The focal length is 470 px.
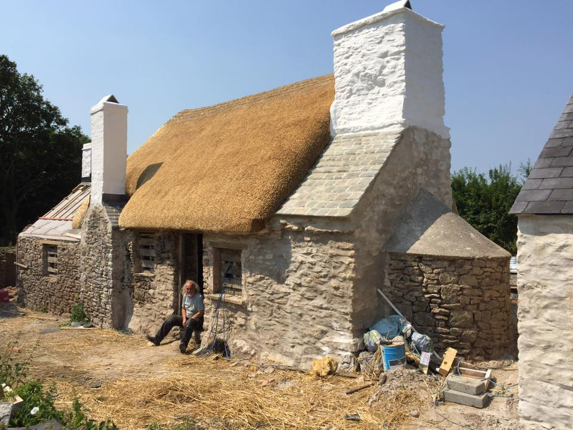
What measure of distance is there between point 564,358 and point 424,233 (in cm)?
300

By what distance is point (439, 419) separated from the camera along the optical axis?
524 centimetres

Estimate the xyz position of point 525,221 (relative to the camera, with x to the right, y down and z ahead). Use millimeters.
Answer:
(2484, 65, 4844)

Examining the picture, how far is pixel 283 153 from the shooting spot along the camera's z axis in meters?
8.40

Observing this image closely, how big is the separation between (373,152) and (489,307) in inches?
119

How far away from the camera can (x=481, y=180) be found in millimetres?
21328

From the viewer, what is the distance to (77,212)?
12859mm

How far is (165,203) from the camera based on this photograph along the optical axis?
966cm

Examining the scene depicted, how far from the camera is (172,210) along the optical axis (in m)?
9.27

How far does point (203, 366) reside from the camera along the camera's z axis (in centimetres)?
786

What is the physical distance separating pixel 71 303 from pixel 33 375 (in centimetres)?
529

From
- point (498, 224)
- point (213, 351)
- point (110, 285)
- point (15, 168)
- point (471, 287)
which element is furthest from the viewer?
point (15, 168)

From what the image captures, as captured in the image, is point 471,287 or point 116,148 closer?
point 471,287

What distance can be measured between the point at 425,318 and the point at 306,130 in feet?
13.0

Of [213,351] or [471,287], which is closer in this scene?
[471,287]

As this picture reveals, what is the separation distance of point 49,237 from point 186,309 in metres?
6.25

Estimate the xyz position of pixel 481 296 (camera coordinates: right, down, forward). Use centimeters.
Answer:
(285, 119, 681)

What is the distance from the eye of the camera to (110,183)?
11.5 m

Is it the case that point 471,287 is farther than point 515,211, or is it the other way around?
point 471,287

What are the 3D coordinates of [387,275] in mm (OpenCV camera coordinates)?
(1607, 953, 7402)

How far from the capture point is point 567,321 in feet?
15.1

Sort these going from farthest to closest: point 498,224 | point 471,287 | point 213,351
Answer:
point 498,224 > point 213,351 > point 471,287

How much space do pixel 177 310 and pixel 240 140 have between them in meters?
3.89
